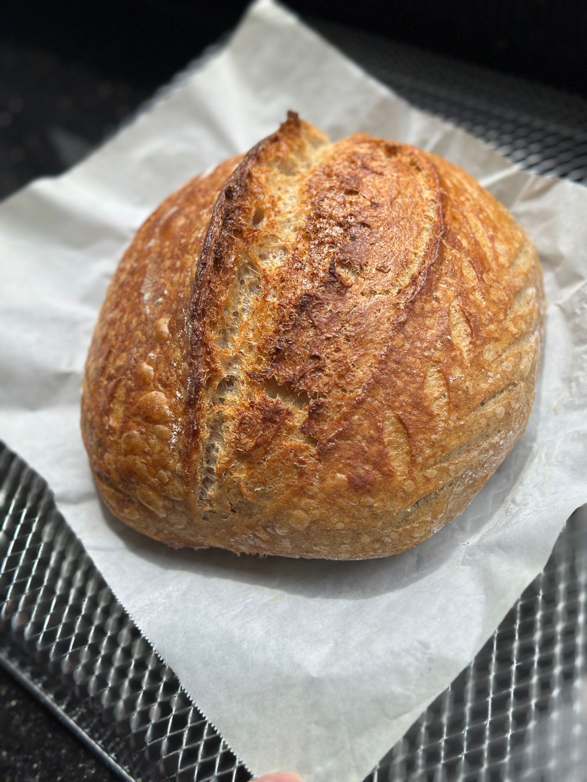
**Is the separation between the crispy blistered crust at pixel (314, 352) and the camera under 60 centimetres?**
Yes

